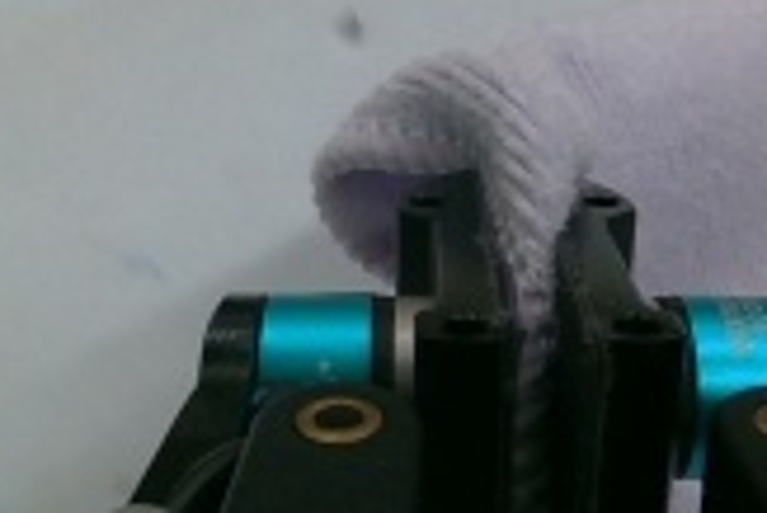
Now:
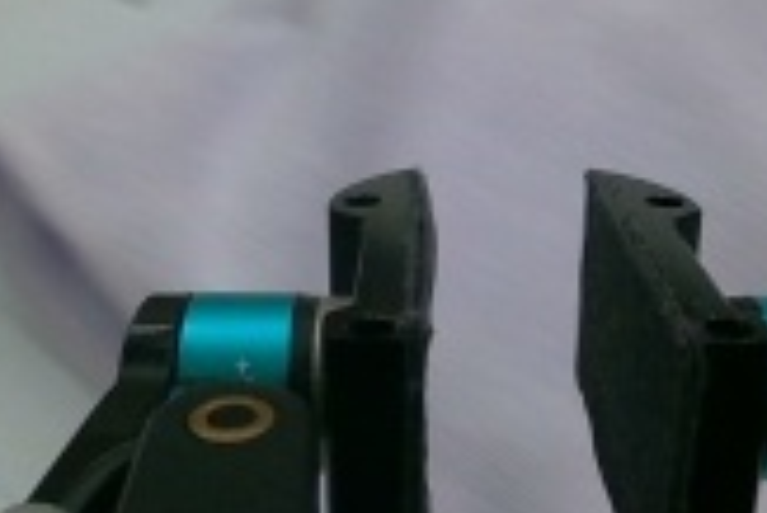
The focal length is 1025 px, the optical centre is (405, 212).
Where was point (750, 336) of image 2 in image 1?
on the gripper
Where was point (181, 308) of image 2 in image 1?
on the gripper
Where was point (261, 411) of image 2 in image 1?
on the gripper
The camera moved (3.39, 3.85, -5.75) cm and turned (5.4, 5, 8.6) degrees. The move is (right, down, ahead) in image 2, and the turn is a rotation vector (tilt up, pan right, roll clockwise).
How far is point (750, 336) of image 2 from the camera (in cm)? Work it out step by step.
Match in image 1: it moves with the camera, so can't triangulate
Estimated depth ≈ 7.6 cm
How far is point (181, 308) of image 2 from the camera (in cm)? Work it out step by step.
Match in image 1: it moves with the camera, so can't triangulate
Estimated depth ≈ 8.7 cm
